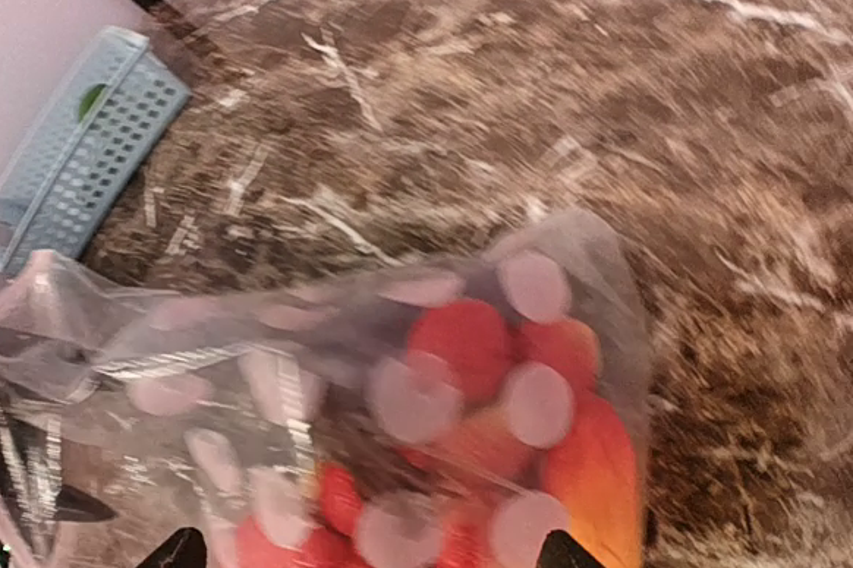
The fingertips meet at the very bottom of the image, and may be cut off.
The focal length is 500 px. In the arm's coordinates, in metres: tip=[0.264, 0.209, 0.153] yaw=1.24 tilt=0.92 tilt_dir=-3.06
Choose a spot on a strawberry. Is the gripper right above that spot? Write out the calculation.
Strawberry: pixel (340, 502)
Where the gripper would land: (453, 537)
Gap right in the image: about -0.028 m
Gap up in the image: about 0.011 m
Image right, in the arm's axes = (cos(yaw), sin(yaw)) = (cos(1.24), sin(1.24)) = (0.325, 0.946)
Image up, in the arm's axes = (-sin(yaw), cos(yaw)) = (-0.946, 0.325)
Move = gap right * image right + gap up * image up = -0.028 * (0.325, 0.946) + 0.011 * (-0.946, 0.325) = (-0.020, -0.023) m
New position = tip + move = (0.264, 0.209) + (-0.020, -0.023) = (0.244, 0.186) m
Distance to move = sqrt((-0.020)^2 + (-0.023)^2) = 0.030 m
Lined up (within 0.02 m)? 0.030 >= 0.02, so no
